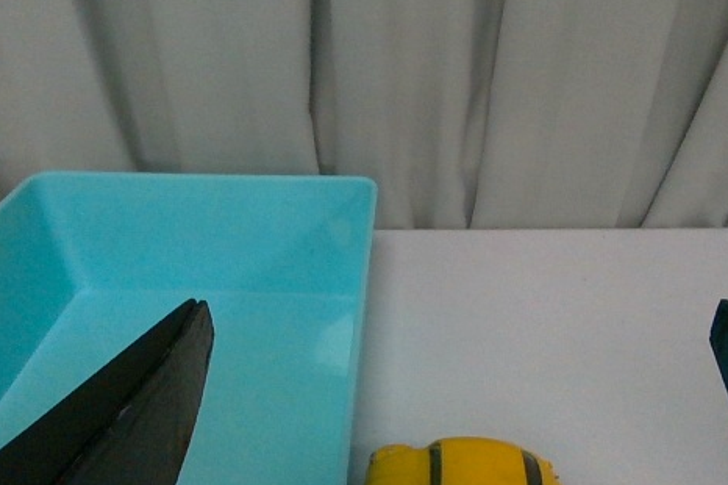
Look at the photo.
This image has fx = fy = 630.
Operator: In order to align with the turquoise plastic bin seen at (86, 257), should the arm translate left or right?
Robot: left
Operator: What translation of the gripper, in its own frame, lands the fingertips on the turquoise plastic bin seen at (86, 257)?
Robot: left 9.4 in; down 8.4 in; forward 11.4 in
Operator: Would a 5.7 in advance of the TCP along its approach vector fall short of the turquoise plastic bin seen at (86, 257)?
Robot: yes
